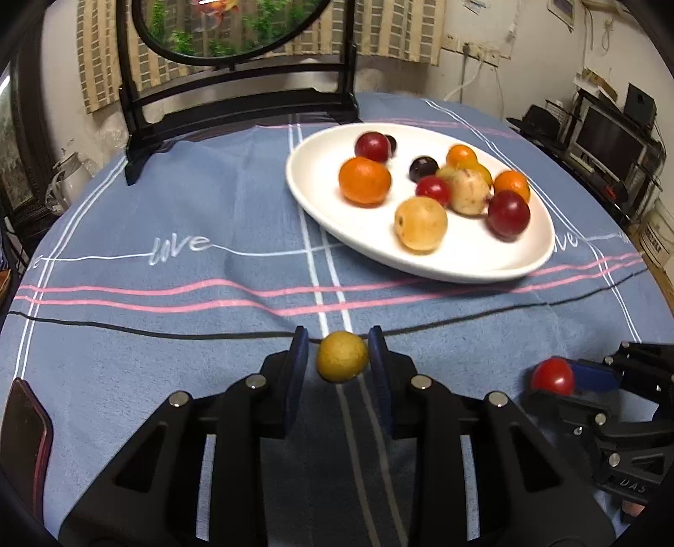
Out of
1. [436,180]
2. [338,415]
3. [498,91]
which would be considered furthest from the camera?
[498,91]

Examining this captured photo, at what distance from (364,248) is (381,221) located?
65 mm

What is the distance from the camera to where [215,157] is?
27.5cm

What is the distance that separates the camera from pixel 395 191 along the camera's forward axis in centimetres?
23.2

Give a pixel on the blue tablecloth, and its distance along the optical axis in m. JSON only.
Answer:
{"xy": [177, 337], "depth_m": 0.133}

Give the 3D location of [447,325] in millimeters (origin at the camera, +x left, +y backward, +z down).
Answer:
(-68, -146, 36)

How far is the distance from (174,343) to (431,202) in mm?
186

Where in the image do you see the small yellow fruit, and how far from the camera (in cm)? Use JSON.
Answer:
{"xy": [341, 356], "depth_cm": 11.6}

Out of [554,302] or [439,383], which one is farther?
[554,302]

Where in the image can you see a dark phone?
[25,438]

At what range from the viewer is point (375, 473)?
94 mm

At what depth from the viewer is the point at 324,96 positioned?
33.2cm

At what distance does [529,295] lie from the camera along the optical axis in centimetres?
16.1

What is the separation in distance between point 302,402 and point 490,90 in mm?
1397

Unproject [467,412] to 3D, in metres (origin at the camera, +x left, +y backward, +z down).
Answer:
(-0.042, -0.065, 0.046)

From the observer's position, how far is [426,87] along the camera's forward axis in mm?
868

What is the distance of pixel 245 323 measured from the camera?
0.14m

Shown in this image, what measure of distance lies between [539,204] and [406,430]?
0.26 meters

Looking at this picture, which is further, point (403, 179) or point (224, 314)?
point (403, 179)

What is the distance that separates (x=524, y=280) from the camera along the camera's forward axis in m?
0.17
